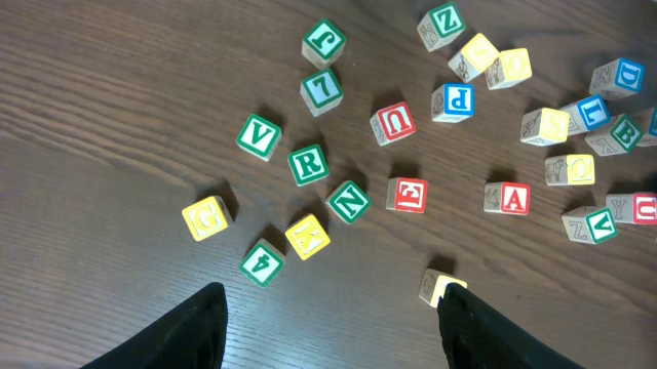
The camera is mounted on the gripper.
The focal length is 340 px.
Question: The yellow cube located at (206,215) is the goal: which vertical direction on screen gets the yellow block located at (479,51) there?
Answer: down

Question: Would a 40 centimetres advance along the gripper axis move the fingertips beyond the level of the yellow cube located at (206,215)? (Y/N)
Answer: Y

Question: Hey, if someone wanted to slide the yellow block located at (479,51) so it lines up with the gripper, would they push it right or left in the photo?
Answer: left

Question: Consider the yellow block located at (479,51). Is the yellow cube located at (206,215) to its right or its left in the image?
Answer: left

